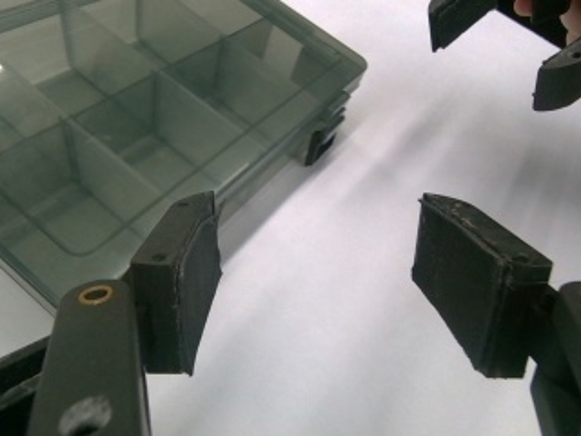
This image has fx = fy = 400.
Let me know how far beyond the box at [118, 117] point [315, 213] sits along the viewing direction. Report lengths in meters.
~0.04 m
How far do you reckon point [29, 298] is from the box at [118, 117]? Report lengths in meters.
~0.08 m
Compute the norm of the vector from point [378, 295] to point [233, 108]. Report lengths in meters.
~0.13 m
From the viewpoint of this shot, is point [191, 262] under 0.1 m away? (yes/no)
yes
Please report the distance between the lens and point [29, 298]. Report lengths in meters.
~0.15 m
